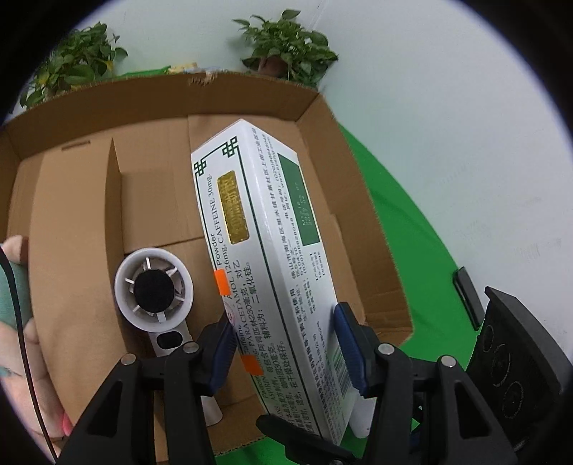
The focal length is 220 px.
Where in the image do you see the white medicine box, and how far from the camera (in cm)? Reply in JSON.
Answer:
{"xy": [265, 258], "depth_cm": 8.6}

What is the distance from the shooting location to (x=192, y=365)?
67 mm

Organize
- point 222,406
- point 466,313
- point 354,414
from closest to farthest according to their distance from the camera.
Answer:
1. point 222,406
2. point 354,414
3. point 466,313

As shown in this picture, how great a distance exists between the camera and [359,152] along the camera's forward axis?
0.623m

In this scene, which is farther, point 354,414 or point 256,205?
point 354,414

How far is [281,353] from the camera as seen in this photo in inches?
3.45

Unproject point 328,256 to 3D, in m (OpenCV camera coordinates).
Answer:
(0.051, 0.009, 0.276)

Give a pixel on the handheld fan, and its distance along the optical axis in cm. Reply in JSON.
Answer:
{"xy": [154, 286], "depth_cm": 12.7}

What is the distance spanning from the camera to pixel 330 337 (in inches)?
4.24

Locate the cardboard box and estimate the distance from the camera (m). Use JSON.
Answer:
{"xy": [351, 200], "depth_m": 0.269}

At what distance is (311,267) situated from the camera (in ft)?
0.351

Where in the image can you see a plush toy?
(23, 301)

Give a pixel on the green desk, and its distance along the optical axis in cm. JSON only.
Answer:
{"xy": [423, 250], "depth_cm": 45.2}

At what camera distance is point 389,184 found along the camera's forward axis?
57.5 cm

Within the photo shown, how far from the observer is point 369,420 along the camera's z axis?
0.620 ft

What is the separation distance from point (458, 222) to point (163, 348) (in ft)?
2.254

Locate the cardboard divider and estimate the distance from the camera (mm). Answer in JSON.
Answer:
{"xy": [113, 200], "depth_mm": 142}

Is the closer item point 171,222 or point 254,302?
point 254,302

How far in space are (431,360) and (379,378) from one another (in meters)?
0.349

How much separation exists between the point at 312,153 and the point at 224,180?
25.1cm

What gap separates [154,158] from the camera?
201 mm

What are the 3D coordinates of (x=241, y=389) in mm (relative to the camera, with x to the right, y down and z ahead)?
(-48, 142, 186)
